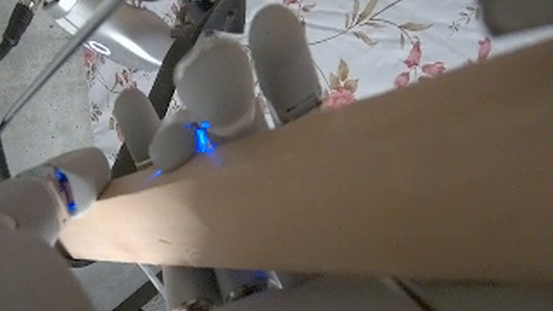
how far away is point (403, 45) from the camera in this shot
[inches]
About 21.9 in.
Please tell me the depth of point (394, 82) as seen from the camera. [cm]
It's 57.2 cm away.
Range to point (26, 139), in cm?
I'd estimate 91.7 cm.
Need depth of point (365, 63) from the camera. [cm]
Point (365, 63) sits about 58.4 cm away.
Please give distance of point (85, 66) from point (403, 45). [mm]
Around 711 mm, point to point.
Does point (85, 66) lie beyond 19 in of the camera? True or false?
True
